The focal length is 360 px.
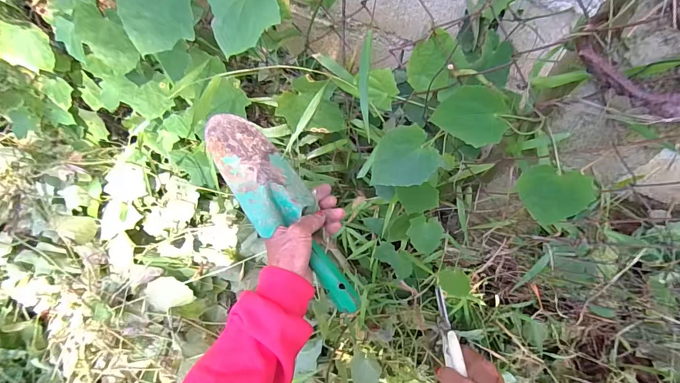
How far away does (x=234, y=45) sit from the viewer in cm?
35.3

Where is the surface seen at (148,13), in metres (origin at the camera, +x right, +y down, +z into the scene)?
(-0.224, -0.209, 0.423)

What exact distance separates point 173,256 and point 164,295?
91 mm

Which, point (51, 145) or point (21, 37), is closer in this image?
point (21, 37)

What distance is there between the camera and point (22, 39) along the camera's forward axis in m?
0.741

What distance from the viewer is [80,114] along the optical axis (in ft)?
3.009

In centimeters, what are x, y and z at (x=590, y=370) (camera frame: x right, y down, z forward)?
(61.2, 43.7, 88.1)

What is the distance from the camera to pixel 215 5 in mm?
349

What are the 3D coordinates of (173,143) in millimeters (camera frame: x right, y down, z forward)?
(-346, -101, 750)

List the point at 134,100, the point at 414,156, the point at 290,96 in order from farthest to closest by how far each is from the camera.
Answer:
1. the point at 134,100
2. the point at 290,96
3. the point at 414,156

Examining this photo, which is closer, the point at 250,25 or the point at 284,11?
the point at 250,25

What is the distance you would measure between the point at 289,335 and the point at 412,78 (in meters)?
0.291

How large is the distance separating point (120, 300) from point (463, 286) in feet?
2.366

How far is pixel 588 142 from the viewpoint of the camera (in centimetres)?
37.4

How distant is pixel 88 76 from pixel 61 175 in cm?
23.8

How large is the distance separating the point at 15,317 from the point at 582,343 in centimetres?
145.0

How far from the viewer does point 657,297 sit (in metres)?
0.801

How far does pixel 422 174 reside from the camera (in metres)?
0.390

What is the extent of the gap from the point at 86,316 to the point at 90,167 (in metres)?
0.364

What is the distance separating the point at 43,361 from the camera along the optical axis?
0.862m

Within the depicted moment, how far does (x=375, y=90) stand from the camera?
0.446 meters

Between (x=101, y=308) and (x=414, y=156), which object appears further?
(x=101, y=308)

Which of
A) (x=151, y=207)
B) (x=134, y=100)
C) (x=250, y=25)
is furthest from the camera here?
(x=151, y=207)
